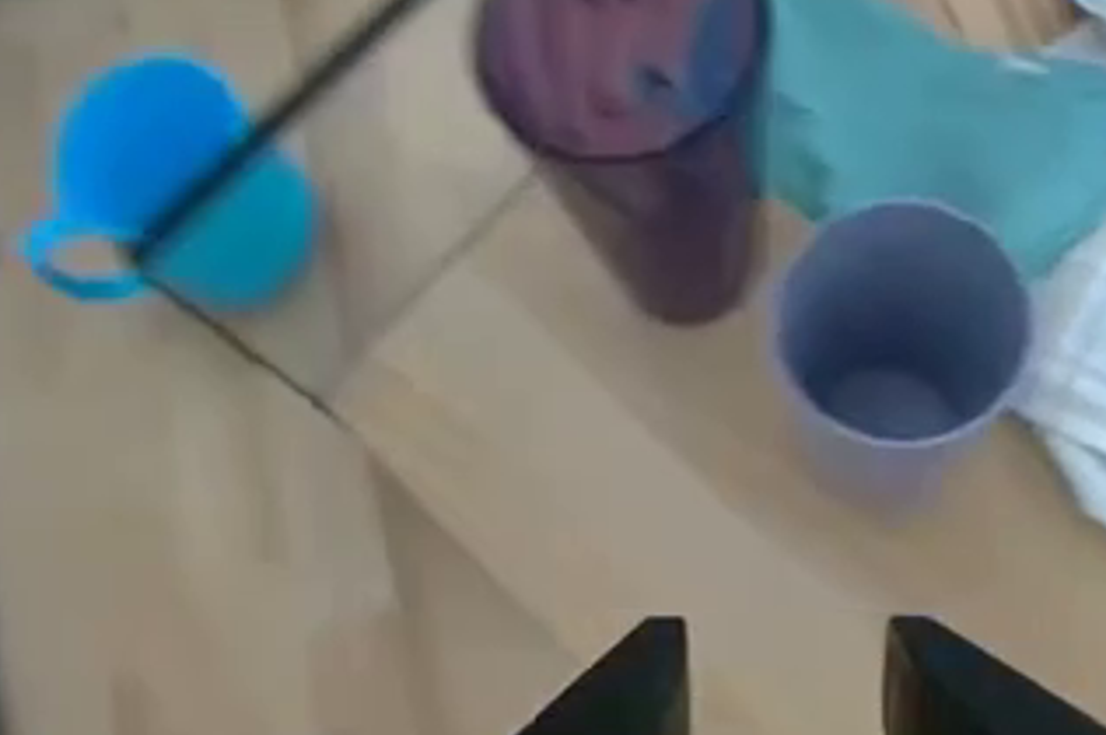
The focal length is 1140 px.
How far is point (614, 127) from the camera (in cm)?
41.1
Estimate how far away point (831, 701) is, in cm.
42.8
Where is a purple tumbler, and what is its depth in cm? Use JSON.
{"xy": [621, 22], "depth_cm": 37.9}
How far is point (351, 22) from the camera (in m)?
0.596
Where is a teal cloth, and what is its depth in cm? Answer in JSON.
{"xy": [918, 120], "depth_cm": 51.3}
